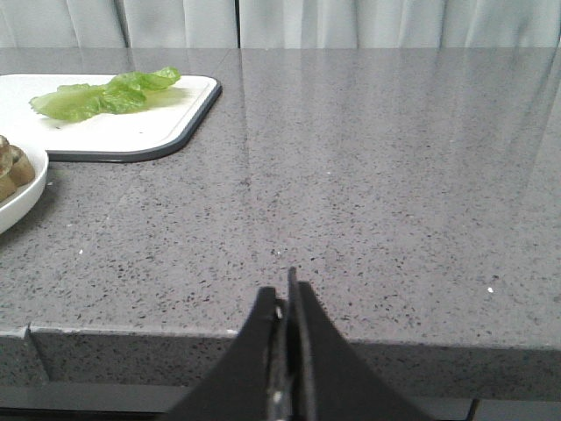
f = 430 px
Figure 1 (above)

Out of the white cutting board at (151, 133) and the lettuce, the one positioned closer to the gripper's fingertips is the white cutting board.
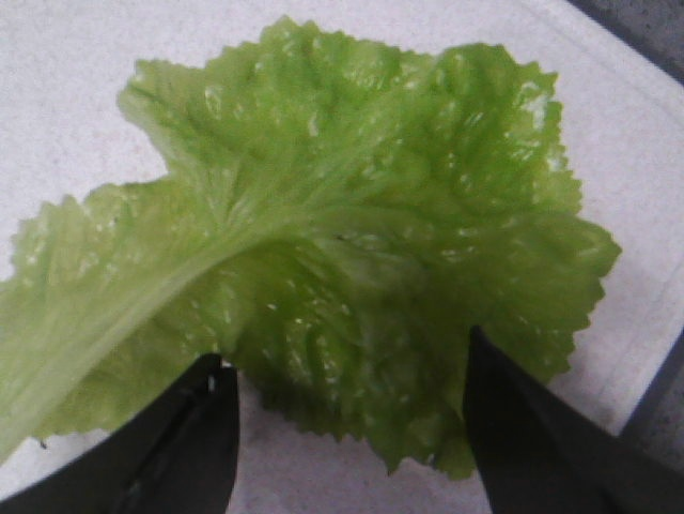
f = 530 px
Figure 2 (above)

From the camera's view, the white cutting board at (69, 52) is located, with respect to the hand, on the left.
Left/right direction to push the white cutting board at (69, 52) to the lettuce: right.
